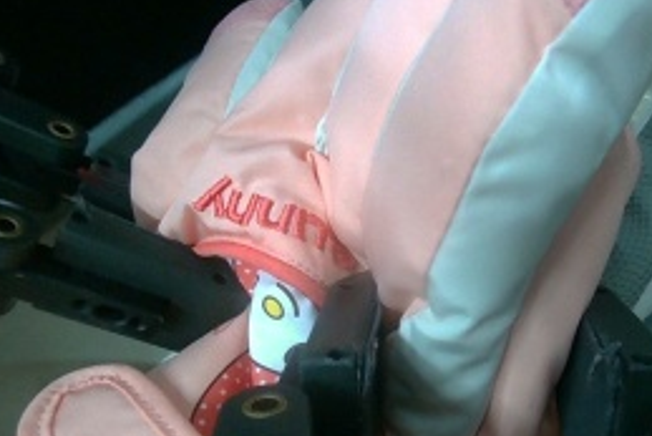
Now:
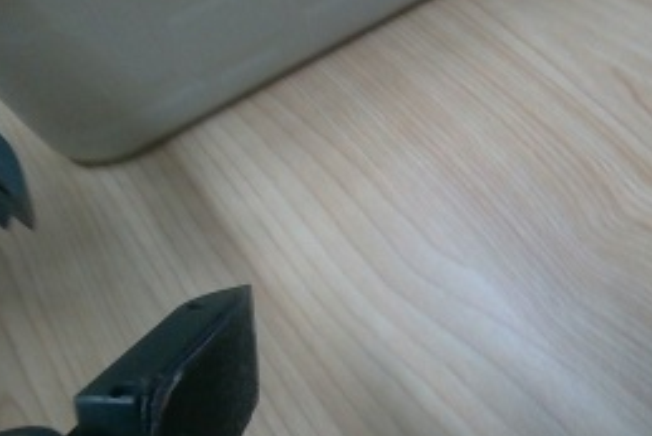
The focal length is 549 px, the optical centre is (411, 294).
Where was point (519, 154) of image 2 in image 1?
out of view
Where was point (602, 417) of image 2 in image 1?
out of view
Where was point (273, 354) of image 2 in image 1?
out of view
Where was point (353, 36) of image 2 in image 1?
out of view
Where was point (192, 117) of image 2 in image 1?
out of view
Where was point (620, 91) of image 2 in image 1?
out of view
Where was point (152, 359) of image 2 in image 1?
on the gripper
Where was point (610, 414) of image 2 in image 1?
out of view
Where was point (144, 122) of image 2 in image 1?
out of view
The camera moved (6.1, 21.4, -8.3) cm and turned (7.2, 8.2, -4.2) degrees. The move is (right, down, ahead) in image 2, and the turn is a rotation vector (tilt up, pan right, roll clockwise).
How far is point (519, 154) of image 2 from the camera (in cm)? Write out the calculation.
In image 1: out of view, so can't triangulate
Depth by eye ~ 18.2 cm
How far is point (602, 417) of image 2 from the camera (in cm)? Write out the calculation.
In image 1: out of view, so can't triangulate
Depth by eye ~ 13.4 cm
